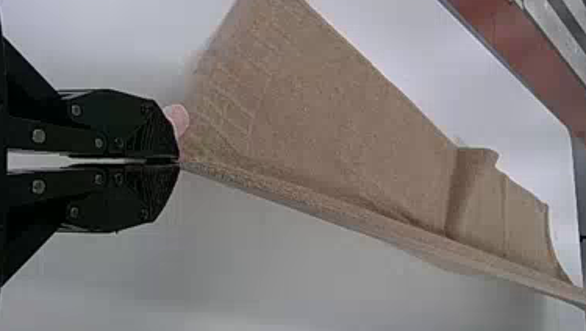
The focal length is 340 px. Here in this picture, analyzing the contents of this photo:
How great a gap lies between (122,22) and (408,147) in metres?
0.378

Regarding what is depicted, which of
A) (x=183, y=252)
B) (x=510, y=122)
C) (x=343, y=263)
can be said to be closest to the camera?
(x=183, y=252)

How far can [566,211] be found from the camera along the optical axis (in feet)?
2.620

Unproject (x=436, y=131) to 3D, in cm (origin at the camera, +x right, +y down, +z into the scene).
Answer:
(22.5, -5.3, 52.8)

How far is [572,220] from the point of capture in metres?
0.815

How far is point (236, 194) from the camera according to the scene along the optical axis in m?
0.321

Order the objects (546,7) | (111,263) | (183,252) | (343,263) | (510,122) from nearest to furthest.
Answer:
(111,263), (183,252), (343,263), (510,122), (546,7)

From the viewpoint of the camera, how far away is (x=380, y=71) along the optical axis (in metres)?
0.474

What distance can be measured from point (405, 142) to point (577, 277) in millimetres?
638

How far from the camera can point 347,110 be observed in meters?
0.420

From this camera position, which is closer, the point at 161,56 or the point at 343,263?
the point at 161,56

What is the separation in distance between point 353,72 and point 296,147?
0.486 feet

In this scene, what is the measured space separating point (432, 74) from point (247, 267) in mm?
433

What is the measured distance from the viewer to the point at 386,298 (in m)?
0.412

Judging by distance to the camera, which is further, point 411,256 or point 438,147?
point 438,147

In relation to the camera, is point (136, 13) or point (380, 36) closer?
point (136, 13)

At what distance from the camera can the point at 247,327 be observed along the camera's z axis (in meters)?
0.306

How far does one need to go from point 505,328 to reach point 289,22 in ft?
1.930

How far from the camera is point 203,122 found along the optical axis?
309mm

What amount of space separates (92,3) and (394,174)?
379 mm

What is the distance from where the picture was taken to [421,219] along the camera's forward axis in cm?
47.1

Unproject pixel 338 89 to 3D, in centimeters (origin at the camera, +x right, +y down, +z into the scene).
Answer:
(5.6, -9.3, 41.6)

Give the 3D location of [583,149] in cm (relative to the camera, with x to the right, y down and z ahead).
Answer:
(318.1, -17.9, 368.3)
